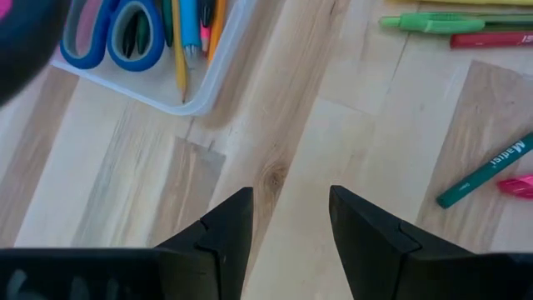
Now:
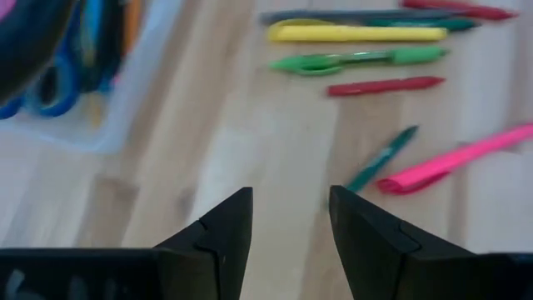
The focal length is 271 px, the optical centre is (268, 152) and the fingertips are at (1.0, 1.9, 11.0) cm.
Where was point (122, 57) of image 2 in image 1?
[214, 9]
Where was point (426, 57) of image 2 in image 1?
out of view
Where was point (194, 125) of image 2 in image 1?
[290, 93]
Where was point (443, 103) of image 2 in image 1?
out of view
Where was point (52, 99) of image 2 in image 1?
[134, 52]
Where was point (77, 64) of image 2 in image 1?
[164, 12]
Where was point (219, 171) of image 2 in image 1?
[315, 147]
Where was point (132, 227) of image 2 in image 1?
[215, 201]
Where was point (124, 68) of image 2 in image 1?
[216, 22]
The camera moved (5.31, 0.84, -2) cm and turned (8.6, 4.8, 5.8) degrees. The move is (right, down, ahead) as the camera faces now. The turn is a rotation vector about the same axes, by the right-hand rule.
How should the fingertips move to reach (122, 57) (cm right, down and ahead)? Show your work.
Same point in image 1: (214, 9)
Lens distortion: small
Corrected for the turn = (214, 9) rotated by (-8.6, -4.8, -5.8) degrees = (182, 62)
Parallax in x = 182 − 122 = 60 px
Pixels from centre = 182 − 268 = -86 px
Depth = (focal length × move right − pixels from centre × move ahead) ÷ parallax = (271 × 5.31 − (-86) × (-2)) ÷ 60 = (1439.01 − 172) ÷ 60 = 1267.01 ÷ 60 = 21.1 cm
Right of the camera ≈ -11.5 cm
Down from the camera ≈ -7.5 cm
Offset = (right, down, depth) − fingertips = (-11.5, -7.5, 21.1) − (1.0, 1.9, 11.0) = (-12.5, -9.4, 10.1) cm
Would the fingertips close on that exact spot? no
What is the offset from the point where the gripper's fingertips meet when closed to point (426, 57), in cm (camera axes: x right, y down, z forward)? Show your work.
Same point in image 1: out of view, so can't triangulate
Depth ≈ 20.5 cm
Right of the camera ≈ 12.1 cm
Down from the camera ≈ -7.3 cm
Offset = (right, down, depth) − fingertips = (12.1, -7.3, 20.5) − (1.0, 1.9, 11.0) = (11.1, -9.2, 9.5) cm
Would the fingertips close on that exact spot? no
